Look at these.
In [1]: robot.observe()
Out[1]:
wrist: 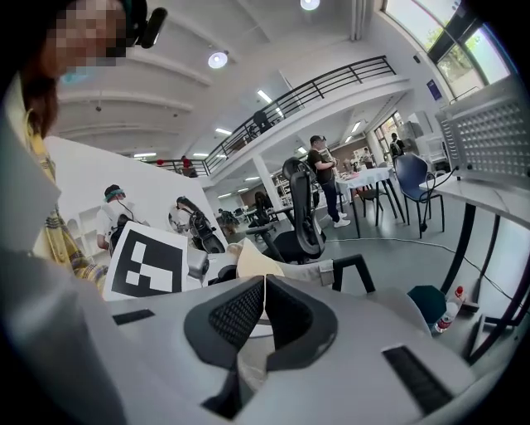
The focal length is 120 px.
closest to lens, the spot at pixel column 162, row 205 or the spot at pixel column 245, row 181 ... The spot at pixel column 162, row 205
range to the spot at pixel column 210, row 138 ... 445 cm
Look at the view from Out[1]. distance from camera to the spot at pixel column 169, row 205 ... 211 cm
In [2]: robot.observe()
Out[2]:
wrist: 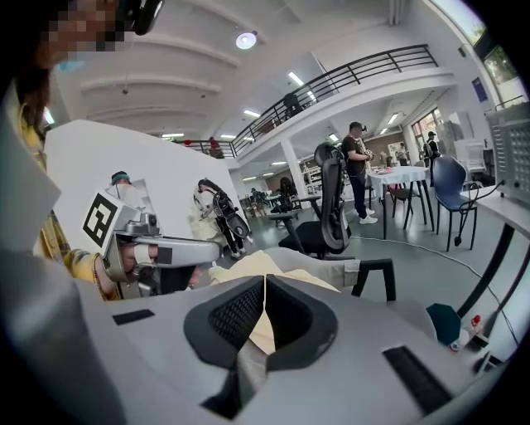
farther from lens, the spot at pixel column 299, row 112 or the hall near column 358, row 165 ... The spot at pixel column 299, row 112
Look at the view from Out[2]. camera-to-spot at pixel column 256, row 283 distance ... 9 cm
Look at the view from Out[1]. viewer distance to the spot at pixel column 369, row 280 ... 37 cm
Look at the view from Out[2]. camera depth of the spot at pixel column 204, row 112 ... 382 cm
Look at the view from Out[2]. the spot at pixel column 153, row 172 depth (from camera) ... 166 cm
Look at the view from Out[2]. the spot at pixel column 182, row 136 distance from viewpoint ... 441 cm
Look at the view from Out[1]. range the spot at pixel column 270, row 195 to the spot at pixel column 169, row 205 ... 264 cm
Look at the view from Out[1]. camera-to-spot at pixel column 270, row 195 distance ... 375 cm
